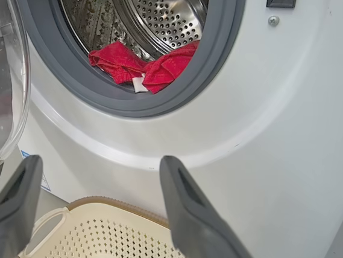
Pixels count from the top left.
Input: Quick one: the clothes at [140, 67] or the spot at pixel [232, 46], which is farther out from the camera?
Output: clothes at [140, 67]
Input: Is it the spot at pixel [300, 81] or the spot at pixel [96, 131] that's farther from the camera?
Output: spot at pixel [96, 131]
Input: Say how far the spot at pixel [108, 163] is from the clothes at [140, 67]. I need it in metres. Just the number.
Output: 0.165
Input: The spot at pixel [108, 163] and the spot at pixel [342, 248]: which one is nearer to the camera?
Output: spot at pixel [108, 163]
Input: What is the depth value of the spot at pixel [175, 179]? I need it in metres. Just the number.
Output: 0.092
Input: Depth estimate for the spot at pixel [258, 41], please. I need it in metres. Just the number.
Output: 0.310
